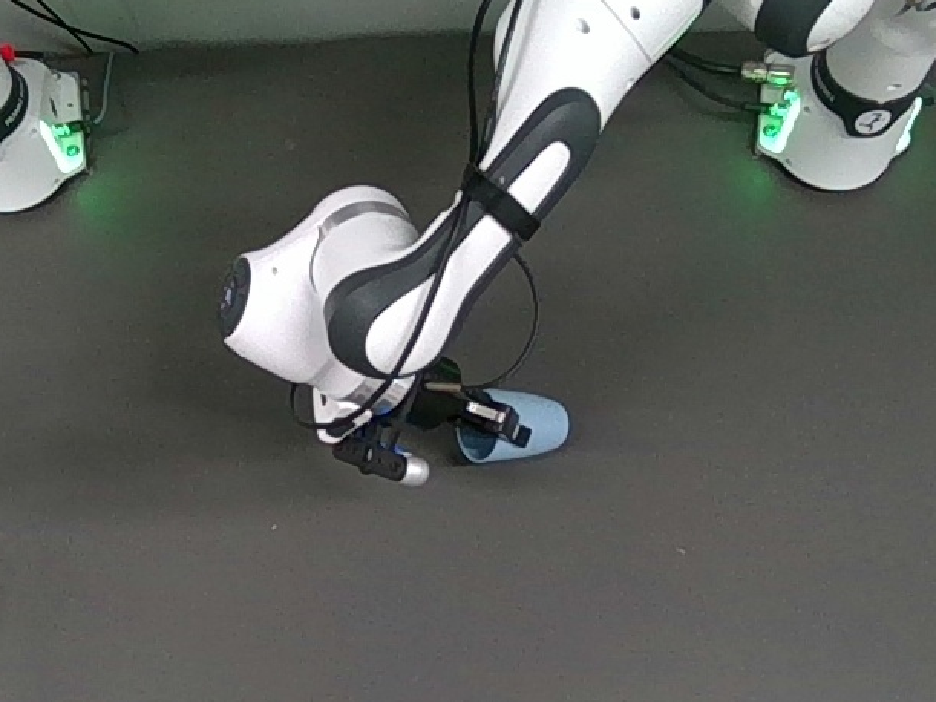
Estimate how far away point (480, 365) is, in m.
1.171
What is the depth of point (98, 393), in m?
1.174
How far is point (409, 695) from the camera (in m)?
1.037
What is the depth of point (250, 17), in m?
1.327
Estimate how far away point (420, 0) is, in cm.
129.4
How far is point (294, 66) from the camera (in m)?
1.321
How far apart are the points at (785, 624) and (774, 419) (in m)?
0.236
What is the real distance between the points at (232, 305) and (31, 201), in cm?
59.9
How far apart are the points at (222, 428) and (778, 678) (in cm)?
66.0
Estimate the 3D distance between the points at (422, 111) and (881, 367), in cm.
64.3
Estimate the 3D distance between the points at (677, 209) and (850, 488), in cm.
40.2
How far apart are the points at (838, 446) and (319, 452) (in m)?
0.580
